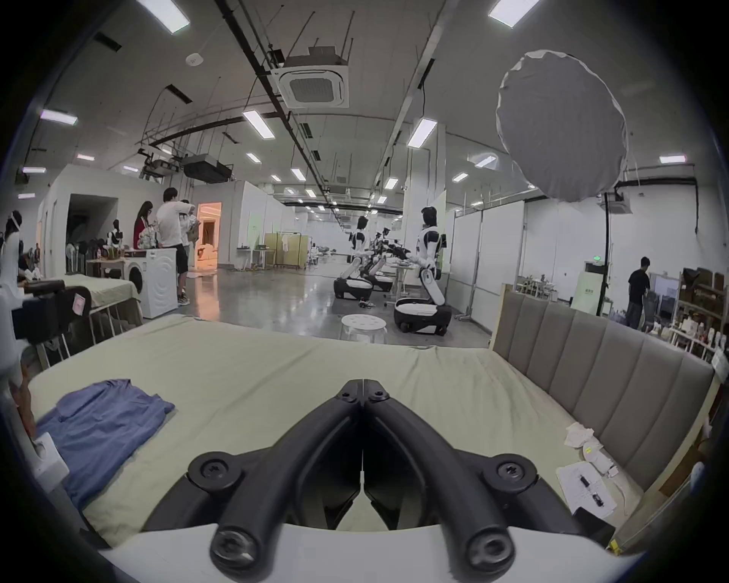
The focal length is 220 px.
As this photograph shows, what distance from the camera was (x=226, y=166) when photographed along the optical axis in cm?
555.3

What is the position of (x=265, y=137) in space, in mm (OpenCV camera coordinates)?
(-2232, -3471, 3716)

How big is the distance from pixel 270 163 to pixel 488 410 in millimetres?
9362

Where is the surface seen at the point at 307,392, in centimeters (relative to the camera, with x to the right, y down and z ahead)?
(-18.0, 31.7, 62.0)

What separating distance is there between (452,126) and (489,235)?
4.747 metres

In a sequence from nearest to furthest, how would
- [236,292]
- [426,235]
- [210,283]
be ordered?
[426,235] < [236,292] < [210,283]

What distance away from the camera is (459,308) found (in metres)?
3.566

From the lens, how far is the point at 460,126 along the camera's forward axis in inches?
188.54

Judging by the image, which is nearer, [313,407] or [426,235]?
[313,407]

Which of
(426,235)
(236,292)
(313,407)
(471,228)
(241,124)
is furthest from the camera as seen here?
(241,124)

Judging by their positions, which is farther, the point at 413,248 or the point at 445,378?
the point at 413,248

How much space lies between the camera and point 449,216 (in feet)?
13.670

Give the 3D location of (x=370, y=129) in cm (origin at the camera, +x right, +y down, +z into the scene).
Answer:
(19.7, -523.7, 568.4)

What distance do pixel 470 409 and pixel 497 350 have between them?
23.12 inches

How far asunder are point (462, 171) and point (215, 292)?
9087mm

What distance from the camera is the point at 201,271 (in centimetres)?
538.0

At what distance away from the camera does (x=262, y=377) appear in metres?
0.650

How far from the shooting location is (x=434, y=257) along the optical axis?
237.0cm

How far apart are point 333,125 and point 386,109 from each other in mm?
1940

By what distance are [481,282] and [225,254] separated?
7.269 metres

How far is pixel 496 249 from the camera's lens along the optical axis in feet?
8.533

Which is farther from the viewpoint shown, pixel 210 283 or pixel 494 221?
pixel 210 283

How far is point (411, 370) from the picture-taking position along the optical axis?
2.741 feet
